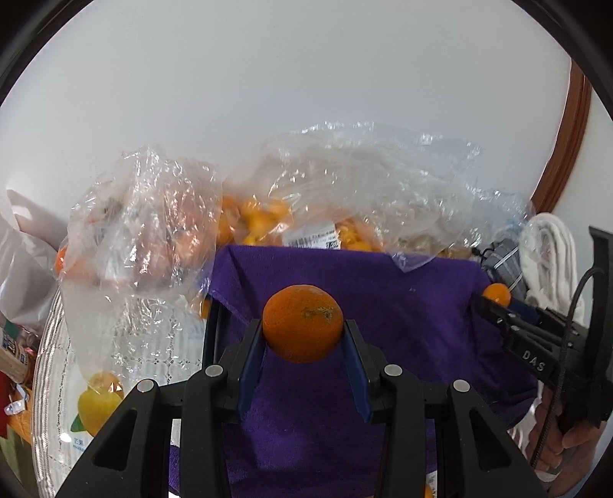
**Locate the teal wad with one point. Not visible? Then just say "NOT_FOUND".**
NOT_FOUND

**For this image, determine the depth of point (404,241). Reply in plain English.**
That's 24.9 cm.

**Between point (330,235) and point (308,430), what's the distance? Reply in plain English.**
I get 18.2 cm.

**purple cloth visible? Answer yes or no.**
Yes.

